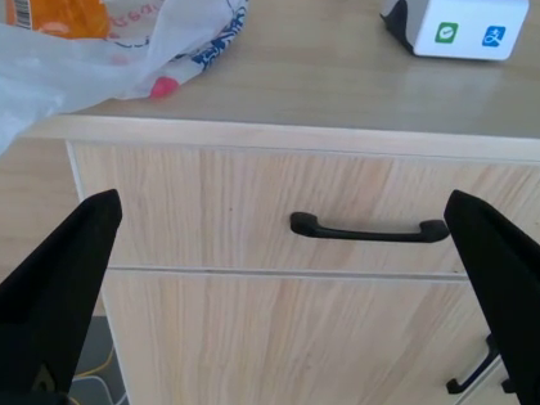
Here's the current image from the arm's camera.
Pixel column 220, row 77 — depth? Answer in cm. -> 32.3 cm.
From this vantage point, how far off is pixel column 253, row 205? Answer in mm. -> 324 mm.
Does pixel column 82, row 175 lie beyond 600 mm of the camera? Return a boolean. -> False
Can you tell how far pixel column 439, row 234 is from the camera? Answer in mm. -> 342 mm.
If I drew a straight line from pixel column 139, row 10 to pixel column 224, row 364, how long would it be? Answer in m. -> 0.377 m.
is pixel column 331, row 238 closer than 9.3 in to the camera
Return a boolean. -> False
